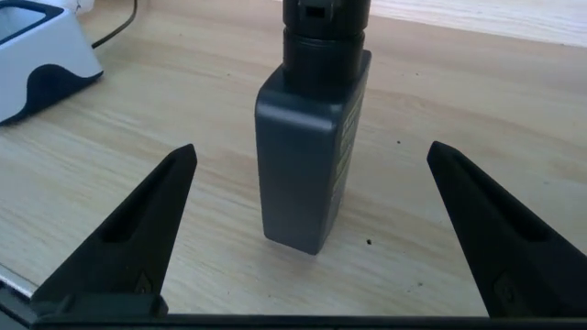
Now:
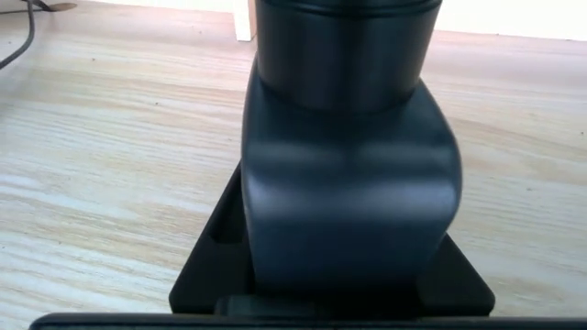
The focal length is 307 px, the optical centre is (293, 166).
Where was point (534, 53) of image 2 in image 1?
out of view
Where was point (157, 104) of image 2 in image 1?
[227, 74]
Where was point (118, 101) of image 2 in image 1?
[198, 69]
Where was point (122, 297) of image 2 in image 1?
[194, 203]
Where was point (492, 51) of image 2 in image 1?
[543, 57]
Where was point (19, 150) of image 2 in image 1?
[126, 98]
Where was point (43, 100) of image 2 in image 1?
[142, 63]
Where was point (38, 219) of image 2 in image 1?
[140, 146]
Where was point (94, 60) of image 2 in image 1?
[180, 34]
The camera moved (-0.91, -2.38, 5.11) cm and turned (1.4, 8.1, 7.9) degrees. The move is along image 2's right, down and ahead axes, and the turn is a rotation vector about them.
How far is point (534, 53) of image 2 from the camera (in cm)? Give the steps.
In image 1: out of view, so can't triangulate
Estimated depth ≈ 36.4 cm
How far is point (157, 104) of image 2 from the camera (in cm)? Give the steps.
In image 1: (227, 74)
Lens distortion: small
Without the rotation = (227, 74) rotated by (-1.4, -8.1, -7.9) degrees = (168, 92)
Disparity in y = 92 - 104 = -12 px
Pixels from centre = 92 - 166 = -74 px
Depth = (focal length × move down - pixels from centre × move ahead) / disparity = (307 × (-2.38) - (-74) × 5.11) / (-12) = (-730.66 - (-378.14)) / (-12) = -352.52 / (-12) = 29.4 cm
